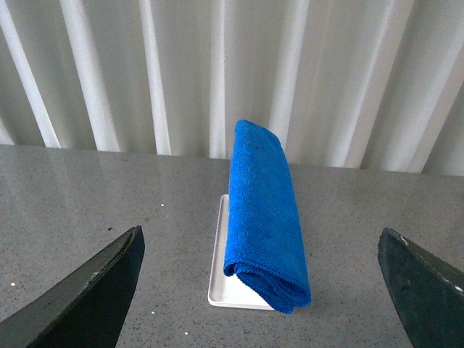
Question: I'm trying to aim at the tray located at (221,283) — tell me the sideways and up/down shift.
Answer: left 2.3 cm, then down 26.6 cm

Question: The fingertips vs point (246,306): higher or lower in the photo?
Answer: higher

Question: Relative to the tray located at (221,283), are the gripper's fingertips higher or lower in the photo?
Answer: higher

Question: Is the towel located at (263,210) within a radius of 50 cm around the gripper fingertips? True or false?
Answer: true

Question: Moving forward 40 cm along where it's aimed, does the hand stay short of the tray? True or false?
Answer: false

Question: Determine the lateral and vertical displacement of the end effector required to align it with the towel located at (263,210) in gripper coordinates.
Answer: right 2.9 cm, then down 13.3 cm

